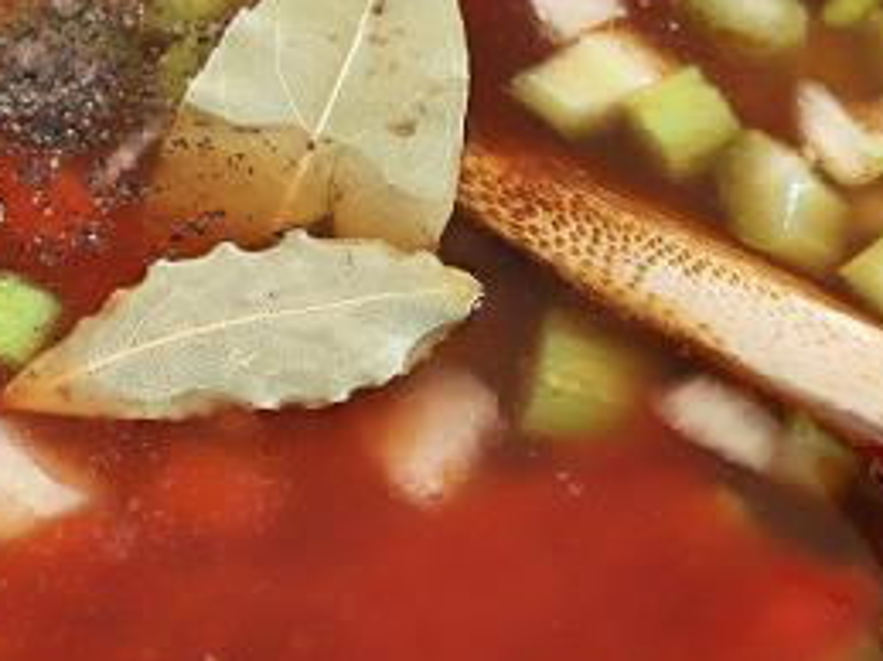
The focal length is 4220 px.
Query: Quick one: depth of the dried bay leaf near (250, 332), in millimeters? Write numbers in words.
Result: Four hundred sixty-three millimetres
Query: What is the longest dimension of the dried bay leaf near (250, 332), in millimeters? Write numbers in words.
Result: Fifty-four millimetres
